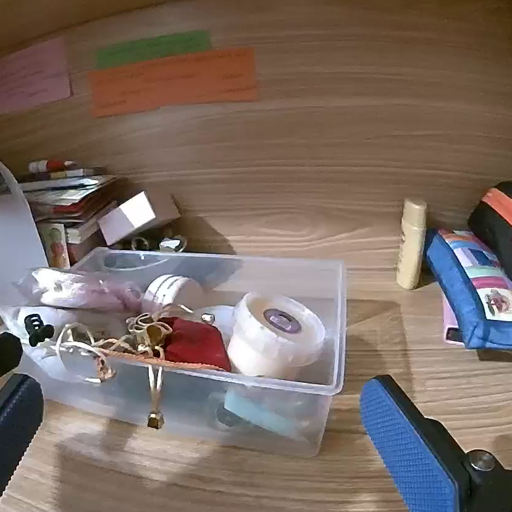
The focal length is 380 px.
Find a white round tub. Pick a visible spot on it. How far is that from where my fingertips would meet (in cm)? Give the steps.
Where the fingertips would meet: pixel (203, 377), depth ≈ 12.9 cm
White round tub: pixel (277, 335), depth ≈ 23.3 cm
Ahead = object depth - fingertip depth = 23.3 - 12.9 = 10.4 cm
Right of the fingertips ≈ 4.7 cm
Down from the fingertips ≈ 0.3 cm
Straight-line distance = √(ahead² + right² + down²) = √(10.4² + 4.7² + 0.3²) = 11.4 cm
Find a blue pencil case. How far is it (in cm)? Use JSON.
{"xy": [490, 307], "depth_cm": 24.8}
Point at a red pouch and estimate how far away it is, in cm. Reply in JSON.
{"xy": [197, 344], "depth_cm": 26.8}
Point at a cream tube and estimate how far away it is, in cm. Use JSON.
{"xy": [413, 243], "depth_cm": 36.5}
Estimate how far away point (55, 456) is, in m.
0.251
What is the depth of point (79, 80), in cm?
42.8
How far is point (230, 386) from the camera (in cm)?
21.8
